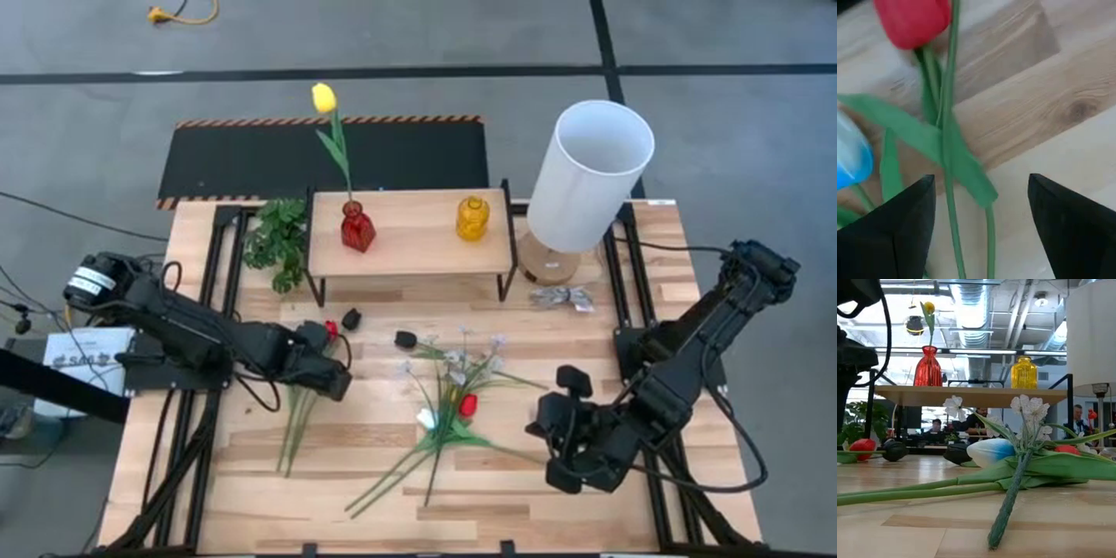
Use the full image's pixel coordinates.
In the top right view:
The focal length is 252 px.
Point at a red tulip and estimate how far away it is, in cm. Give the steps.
Pixel: (912, 19)
Endpoints: (882, 24), (948, 24)
Size in pixels = 948 - 882 = 66 px
Real size ≈ 3.1 cm
Depth = focal length · real size / size in pixels = 252 · 3.1 / 66 = 11.8 cm
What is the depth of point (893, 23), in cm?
11.5
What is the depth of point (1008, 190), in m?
0.154
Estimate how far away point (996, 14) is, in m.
0.142
